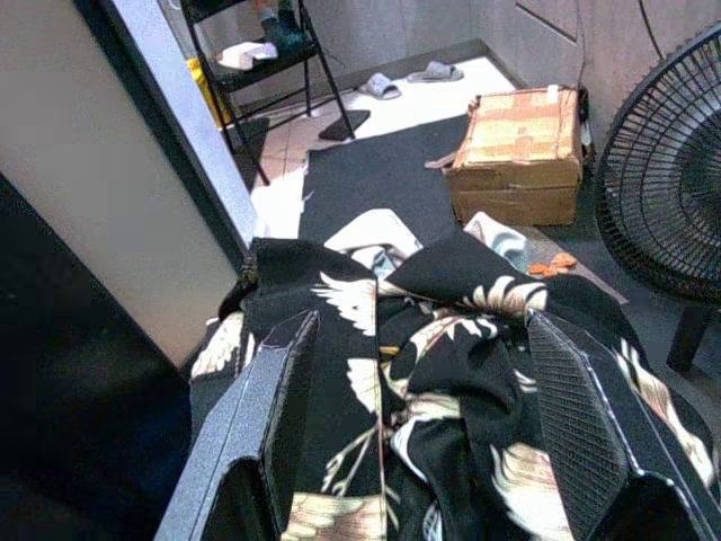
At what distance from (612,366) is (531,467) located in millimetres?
142

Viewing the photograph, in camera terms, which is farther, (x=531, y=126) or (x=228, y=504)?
(x=531, y=126)

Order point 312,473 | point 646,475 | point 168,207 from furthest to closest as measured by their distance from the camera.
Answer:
1. point 168,207
2. point 312,473
3. point 646,475

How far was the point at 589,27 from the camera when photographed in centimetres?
110.8

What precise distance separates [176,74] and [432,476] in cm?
100.9

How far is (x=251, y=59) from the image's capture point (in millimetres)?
1439

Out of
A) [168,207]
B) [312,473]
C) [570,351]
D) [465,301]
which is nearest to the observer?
[570,351]

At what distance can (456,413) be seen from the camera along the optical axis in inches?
8.82

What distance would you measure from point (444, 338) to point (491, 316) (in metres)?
0.043

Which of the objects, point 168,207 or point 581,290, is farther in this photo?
point 168,207

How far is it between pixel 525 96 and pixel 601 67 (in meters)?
0.195

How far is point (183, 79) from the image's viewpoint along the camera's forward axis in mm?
992

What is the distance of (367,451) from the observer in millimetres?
223

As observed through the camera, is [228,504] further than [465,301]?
No

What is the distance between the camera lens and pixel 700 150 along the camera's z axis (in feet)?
1.664

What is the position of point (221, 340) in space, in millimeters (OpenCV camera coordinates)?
(-97, 46, 314)

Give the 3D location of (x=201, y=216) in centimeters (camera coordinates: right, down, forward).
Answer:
(-35.2, -12.0, 99.6)

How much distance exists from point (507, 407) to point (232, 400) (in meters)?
0.170

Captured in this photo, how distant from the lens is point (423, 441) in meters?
0.219

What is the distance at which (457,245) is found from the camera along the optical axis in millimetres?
315

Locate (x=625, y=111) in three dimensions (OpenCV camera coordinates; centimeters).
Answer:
(28.2, -17.4, 49.6)

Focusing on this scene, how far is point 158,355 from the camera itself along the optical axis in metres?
0.350
